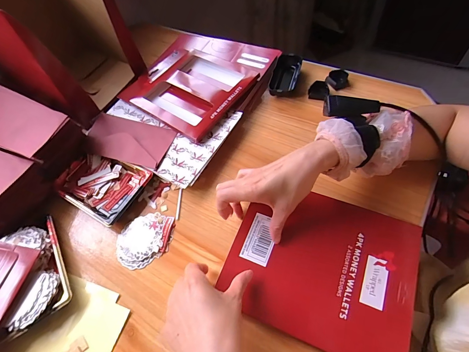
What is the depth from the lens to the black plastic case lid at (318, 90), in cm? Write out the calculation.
Edges: (307, 90), (329, 90)
Real size across the view ≈ 4.2 cm
Size in pixels = 329 - 307 = 22 px
Focal length ≈ 280 px
Depth = focal length · real size / size in pixels = 280 · 4.2 / 22 = 53.5 cm
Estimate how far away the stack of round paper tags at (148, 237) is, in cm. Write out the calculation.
Edges: (122, 266), (172, 216)
Real size across the view ≈ 11.1 cm
Size in pixels = √((172 - 122)² + (266 - 216)²) = 71 px
Depth = focal length · real size / size in pixels = 280 · 11.1 / 71 = 43.8 cm
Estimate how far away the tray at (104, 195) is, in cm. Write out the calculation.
Edges: (73, 162), (132, 202)
Real size across the view ≈ 12.7 cm
Size in pixels = √((132 - 73)² + (202 - 162)²) = 71 px
Depth = focal length · real size / size in pixels = 280 · 12.7 / 71 = 50.1 cm
